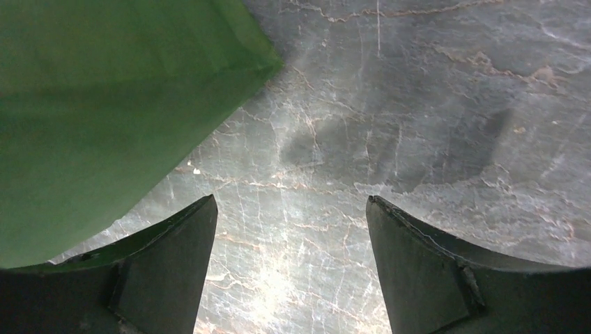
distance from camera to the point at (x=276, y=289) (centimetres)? 21.7 cm
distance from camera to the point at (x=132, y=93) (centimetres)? 9.8 cm
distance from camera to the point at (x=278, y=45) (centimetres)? 15.8 cm
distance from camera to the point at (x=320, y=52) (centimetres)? 15.0 cm
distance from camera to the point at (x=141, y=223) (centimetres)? 26.1 cm
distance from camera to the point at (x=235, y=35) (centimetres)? 14.4 cm
